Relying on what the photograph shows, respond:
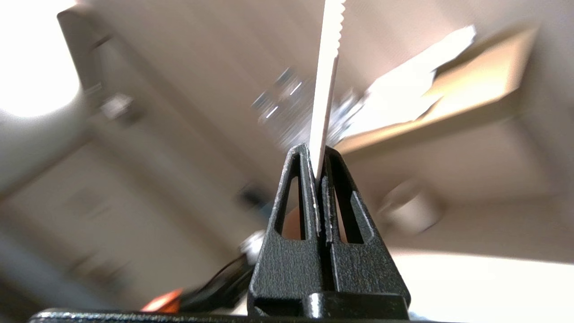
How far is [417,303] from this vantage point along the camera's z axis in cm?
55.1

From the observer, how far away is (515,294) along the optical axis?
0.45 metres

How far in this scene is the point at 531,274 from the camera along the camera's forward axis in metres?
0.45

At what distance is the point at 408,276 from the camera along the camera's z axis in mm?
613

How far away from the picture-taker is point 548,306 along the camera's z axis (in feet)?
1.34
